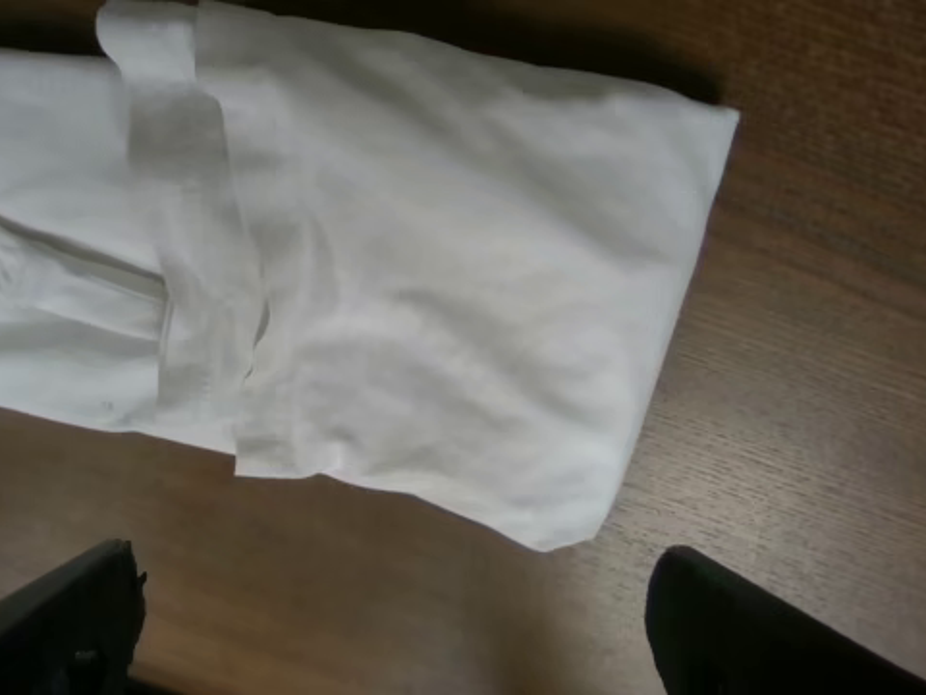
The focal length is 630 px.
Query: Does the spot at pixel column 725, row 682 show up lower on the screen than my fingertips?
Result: Yes.
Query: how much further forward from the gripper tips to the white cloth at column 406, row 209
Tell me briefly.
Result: 12.6 cm from the fingertips.
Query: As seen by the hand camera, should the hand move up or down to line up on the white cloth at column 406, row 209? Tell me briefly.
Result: Up, as the camera sees it.
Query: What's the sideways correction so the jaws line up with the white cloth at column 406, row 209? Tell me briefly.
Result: That's 0.3 cm right.
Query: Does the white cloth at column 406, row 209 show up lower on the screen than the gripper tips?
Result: No.
